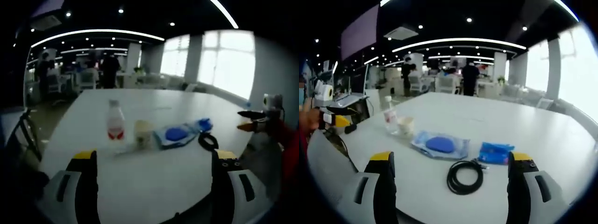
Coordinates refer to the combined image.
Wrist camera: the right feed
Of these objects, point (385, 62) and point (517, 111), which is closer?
point (517, 111)

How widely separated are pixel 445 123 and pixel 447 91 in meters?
2.393

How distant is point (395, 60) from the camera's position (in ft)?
15.701

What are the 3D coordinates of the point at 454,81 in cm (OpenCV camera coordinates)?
(11.2, -79.9, 272.7)

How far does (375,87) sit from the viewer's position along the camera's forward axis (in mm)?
4060

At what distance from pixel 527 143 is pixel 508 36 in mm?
4432

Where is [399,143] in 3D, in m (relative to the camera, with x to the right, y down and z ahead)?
(-0.211, 0.138, 0.354)

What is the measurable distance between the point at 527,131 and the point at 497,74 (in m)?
5.435

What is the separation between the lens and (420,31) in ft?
9.143

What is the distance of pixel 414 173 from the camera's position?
0.237m

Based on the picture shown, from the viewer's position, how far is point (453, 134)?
444 mm

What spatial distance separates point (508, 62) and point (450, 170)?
716.5 centimetres

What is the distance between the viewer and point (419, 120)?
0.561m

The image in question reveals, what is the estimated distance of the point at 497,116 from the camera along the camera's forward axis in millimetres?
647

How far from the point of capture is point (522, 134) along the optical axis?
427 mm

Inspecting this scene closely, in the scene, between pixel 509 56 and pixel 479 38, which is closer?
pixel 479 38
